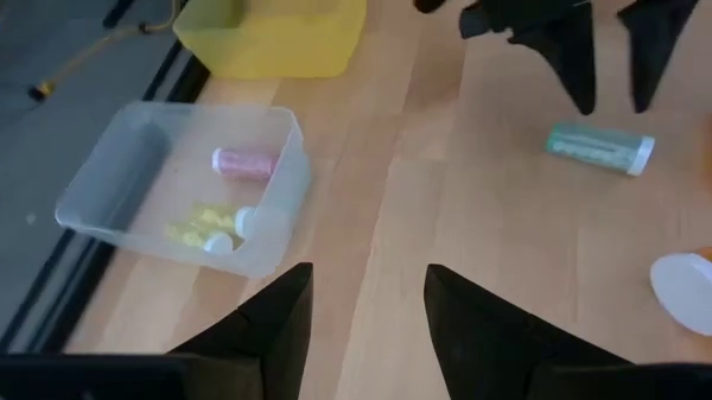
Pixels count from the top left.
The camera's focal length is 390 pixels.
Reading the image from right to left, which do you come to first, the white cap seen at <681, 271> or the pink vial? the white cap
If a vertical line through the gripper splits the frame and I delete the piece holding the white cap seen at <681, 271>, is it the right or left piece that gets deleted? right
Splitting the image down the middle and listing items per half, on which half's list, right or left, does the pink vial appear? left
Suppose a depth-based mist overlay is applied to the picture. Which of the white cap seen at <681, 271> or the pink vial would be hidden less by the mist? the white cap
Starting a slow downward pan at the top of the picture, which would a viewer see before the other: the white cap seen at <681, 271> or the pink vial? the pink vial
